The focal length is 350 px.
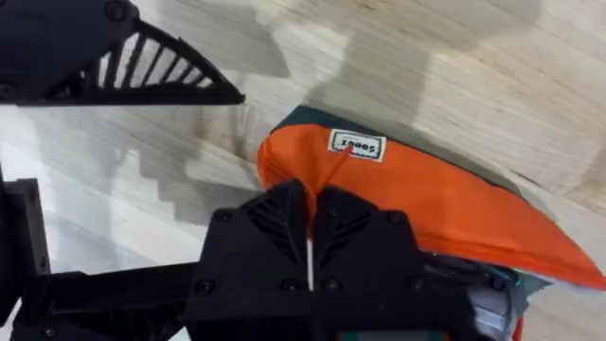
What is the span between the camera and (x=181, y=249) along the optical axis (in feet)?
1.07

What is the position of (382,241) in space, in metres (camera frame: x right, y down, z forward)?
(0.032, 0.032, 0.147)

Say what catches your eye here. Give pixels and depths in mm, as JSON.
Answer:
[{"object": "small white label", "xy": [357, 147], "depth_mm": 215}]

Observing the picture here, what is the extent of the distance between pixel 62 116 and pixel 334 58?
9.36 inches

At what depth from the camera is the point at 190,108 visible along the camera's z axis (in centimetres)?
28.1

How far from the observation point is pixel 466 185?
0.21 metres

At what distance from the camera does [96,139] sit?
0.30 metres

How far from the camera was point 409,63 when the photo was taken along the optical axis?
250mm

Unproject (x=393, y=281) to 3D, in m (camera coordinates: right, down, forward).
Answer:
(0.032, 0.043, 0.127)

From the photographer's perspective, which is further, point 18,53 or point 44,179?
point 44,179

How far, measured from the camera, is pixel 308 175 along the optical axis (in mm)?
202

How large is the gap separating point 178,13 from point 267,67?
0.08 meters

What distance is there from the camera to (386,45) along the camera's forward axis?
0.25 meters

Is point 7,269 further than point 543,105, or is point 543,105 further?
point 543,105

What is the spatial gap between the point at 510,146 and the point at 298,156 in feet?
0.54

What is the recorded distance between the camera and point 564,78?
240mm

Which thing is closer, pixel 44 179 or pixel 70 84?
pixel 70 84

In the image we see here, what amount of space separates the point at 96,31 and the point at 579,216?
33.3cm
